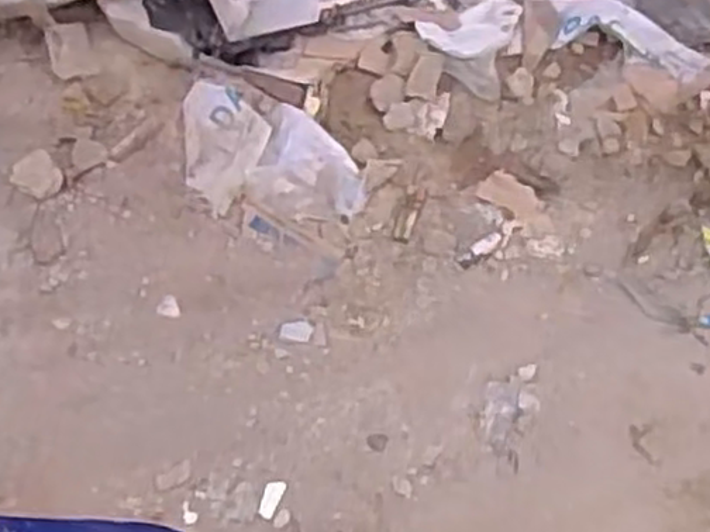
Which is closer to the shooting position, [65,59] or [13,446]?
[13,446]

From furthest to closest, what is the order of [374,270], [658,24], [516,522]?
[658,24]
[374,270]
[516,522]

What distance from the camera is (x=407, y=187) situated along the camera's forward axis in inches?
67.83

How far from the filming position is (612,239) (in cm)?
168.2

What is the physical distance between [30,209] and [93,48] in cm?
31.7

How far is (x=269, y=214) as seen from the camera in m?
1.70

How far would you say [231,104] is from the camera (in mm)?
1765

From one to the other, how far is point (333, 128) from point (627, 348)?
25.74 inches

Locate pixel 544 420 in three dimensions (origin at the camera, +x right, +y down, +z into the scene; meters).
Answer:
(0.307, 0.249, 1.561)

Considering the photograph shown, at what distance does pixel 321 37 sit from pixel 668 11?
2.312 feet

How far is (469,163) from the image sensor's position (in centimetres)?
174.2

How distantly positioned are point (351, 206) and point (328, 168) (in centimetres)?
8.5

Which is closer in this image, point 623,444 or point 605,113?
point 623,444

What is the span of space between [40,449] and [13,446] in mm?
38

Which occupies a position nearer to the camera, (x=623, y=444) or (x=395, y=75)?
(x=623, y=444)

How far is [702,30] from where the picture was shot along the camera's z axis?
73.69 inches

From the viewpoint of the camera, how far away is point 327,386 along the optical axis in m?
1.59

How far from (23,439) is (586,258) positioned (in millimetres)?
948

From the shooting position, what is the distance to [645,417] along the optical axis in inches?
60.88

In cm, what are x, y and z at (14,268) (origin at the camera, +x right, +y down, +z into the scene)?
(-54.4, 0.0, 164.1)

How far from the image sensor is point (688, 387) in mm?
1559

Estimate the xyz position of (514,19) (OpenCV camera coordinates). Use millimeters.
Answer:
(313, -485, 1847)

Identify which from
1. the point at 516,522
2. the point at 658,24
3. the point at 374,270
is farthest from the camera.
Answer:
the point at 658,24
